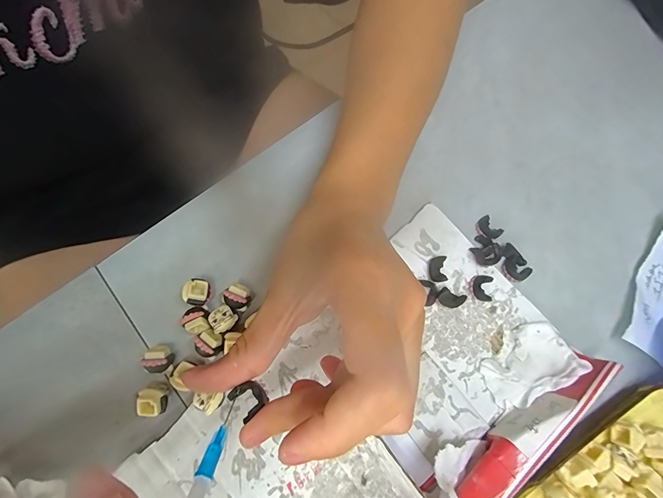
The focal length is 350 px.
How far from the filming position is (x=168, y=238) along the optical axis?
9.07 inches

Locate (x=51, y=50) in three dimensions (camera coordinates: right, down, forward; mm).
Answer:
(-168, -119, 209)

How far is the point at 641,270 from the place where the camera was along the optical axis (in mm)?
220

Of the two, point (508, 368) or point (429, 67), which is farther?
point (429, 67)

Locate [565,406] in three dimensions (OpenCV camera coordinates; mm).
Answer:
(119, 80, 177)

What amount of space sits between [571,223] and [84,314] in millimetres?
317

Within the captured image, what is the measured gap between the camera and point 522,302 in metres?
0.214

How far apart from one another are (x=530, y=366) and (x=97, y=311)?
0.850 ft

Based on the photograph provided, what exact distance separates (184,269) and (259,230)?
0.054 meters

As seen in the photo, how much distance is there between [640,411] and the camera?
0.645 ft

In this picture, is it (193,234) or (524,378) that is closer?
(524,378)

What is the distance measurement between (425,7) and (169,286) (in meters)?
0.244

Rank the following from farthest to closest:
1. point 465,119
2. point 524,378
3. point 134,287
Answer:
point 465,119 → point 134,287 → point 524,378

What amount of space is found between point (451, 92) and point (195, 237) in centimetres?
21.4

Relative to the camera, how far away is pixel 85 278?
21.8 centimetres

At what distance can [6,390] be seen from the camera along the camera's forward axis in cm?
19.9

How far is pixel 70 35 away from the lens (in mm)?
210

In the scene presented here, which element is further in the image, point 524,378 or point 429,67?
point 429,67

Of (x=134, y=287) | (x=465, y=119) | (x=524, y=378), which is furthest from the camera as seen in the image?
(x=465, y=119)

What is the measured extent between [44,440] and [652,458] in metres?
0.326

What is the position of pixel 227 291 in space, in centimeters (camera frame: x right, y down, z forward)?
(-6.1, 2.5, 20.3)

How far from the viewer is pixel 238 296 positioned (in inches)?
7.98

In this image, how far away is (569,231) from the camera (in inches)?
9.06
